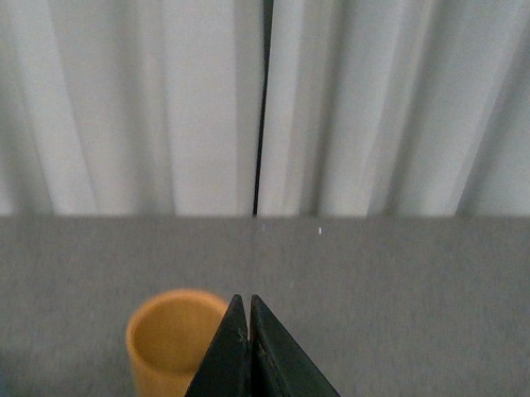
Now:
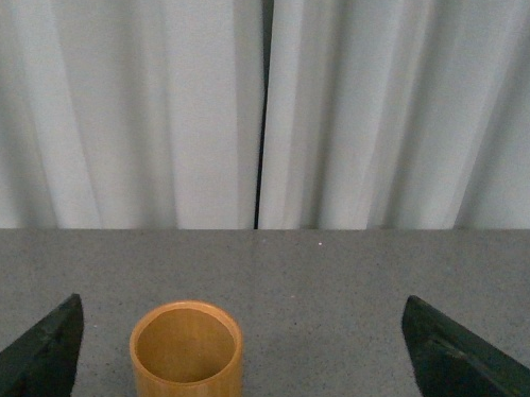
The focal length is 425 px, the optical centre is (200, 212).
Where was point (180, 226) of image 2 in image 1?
[178, 213]
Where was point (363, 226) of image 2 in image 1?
[364, 214]
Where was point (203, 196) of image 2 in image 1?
[201, 183]
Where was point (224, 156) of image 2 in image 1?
[223, 142]
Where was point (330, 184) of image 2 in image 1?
[331, 170]
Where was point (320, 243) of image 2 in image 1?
[320, 231]
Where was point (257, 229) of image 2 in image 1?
[256, 216]
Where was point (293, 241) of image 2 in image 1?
[293, 228]
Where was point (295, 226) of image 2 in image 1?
[295, 213]
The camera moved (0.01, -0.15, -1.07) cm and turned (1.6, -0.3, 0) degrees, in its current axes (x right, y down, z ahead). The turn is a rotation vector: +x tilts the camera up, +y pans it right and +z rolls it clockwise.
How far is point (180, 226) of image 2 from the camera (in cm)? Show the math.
Match in image 1: (178, 213)
Lens distortion: small
With the camera's turn undone = (178, 213) rotated by (-1.6, 0.3, 0) degrees = (180, 225)
Disparity in y = 225 - 226 = -1 px, too small to triangulate
Depth ≈ 68.6 cm
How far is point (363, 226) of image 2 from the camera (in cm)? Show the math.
Match in image 1: (364, 214)
Lens distortion: small
With the camera's turn undone = (364, 214) rotated by (-1.6, 0.3, 0) degrees = (367, 226)
Disparity in x = 367 - 363 = 4 px, too small to triangulate
Depth ≈ 67.0 cm
